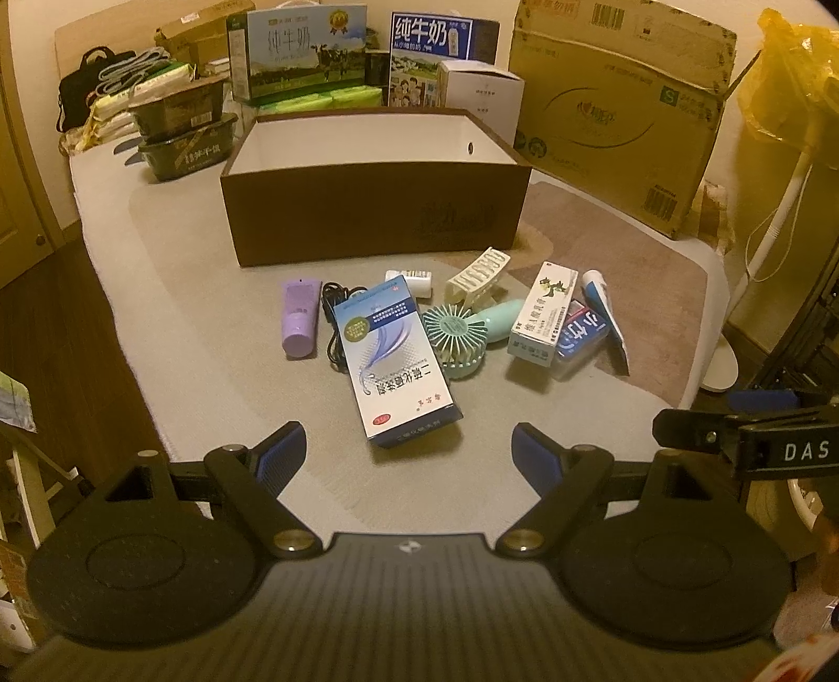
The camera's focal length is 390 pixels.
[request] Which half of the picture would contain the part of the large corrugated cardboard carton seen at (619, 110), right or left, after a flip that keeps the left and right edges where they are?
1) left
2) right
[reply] 2
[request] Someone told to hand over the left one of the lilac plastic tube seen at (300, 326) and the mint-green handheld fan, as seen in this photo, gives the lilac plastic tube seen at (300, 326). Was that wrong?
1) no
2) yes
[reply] 1
